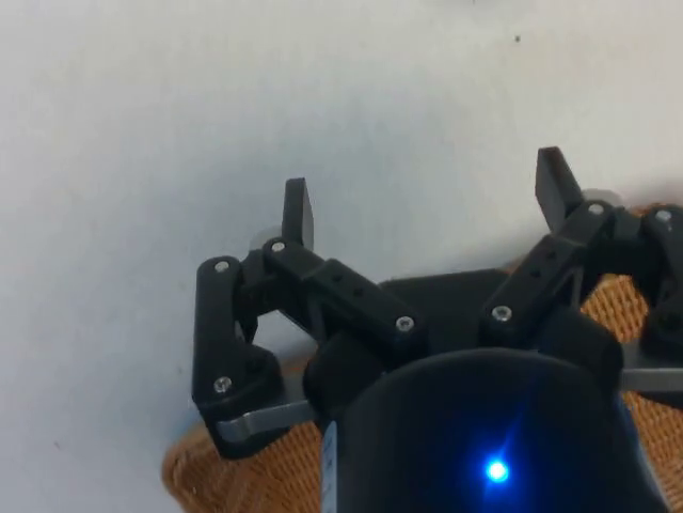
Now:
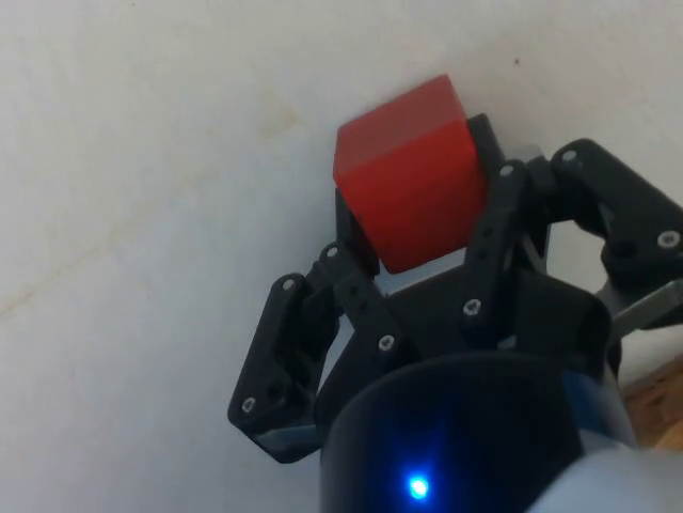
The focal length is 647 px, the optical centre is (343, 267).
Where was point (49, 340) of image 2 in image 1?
[68, 29]
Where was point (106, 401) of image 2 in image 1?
[103, 124]
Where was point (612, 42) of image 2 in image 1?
out of view
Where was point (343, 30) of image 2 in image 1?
out of view
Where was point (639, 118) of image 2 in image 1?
out of view
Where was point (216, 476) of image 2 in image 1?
[188, 245]
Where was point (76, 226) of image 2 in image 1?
out of view
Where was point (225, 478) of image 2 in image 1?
[197, 250]
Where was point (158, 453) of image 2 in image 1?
[137, 204]
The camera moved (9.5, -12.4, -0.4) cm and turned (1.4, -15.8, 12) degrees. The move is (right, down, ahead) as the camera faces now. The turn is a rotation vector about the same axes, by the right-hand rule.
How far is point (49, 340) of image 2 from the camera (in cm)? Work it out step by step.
Same point in image 1: (68, 29)
Lens distortion: small
Without the rotation = (68, 29) rotated by (-1.4, 15.8, -12) degrees = (224, 104)
Disparity in y = 104 − 340 = -236 px
Pixels from centre = 104 − 267 = -163 px
Depth = (focal length × move down − pixels from centre × move ahead) / disparity = (647 × (-12.4) − (-163) × (-0.4)) / (-236) = (-8022.8 − 65.2) / (-236) = -8088 / (-236) = 34.3 cm
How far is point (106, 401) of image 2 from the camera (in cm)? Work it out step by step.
Same point in image 1: (103, 124)
Lens distortion: small
Without the rotation = (103, 124) rotated by (-1.4, 15.8, -12) degrees = (270, 181)
Disparity in y = 181 − 401 = -220 px
Pixels from centre = 181 − 267 = -86 px
Depth = (focal length × move down − pixels from centre × move ahead) / disparity = (647 × (-12.4) − (-86) × (-0.4)) / (-220) = (-8022.8 − 34.4) / (-220) = -8057.2 / (-220) = 36.6 cm
